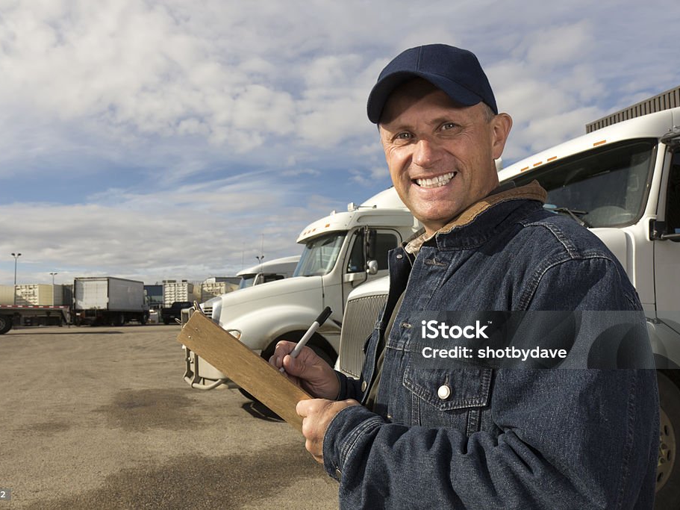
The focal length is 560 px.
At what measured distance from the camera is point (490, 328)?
46.2 inches

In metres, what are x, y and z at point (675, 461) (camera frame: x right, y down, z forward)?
(2.26, 1.39, 3.80)

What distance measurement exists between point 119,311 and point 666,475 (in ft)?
131

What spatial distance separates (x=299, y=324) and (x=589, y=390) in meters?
6.39

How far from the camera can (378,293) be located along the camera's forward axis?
5.72 m

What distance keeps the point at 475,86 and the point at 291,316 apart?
6.12 metres

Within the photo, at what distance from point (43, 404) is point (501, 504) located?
937 centimetres

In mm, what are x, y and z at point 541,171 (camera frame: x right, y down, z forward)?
(1632, -677, 4563)

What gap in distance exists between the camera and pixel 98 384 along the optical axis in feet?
35.9

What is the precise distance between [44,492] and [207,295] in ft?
144

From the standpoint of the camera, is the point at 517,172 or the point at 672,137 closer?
the point at 672,137

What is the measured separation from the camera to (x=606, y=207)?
13.3 feet

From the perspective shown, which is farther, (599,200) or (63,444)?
(63,444)

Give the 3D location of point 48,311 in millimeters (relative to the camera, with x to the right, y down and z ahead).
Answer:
(-17738, 3448, 34028)

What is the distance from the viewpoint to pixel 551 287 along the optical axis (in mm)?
1103

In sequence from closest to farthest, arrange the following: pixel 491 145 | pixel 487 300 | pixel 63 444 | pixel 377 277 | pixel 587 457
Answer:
pixel 587 457 < pixel 487 300 < pixel 491 145 < pixel 63 444 < pixel 377 277

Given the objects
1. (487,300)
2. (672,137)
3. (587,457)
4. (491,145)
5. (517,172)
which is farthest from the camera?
(517,172)

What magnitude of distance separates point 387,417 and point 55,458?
5636mm

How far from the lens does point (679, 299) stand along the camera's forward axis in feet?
12.3

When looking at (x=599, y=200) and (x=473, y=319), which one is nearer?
(x=473, y=319)

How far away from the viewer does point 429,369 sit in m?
1.26

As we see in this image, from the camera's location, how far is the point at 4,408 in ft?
27.6

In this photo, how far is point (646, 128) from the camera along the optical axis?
3940 mm
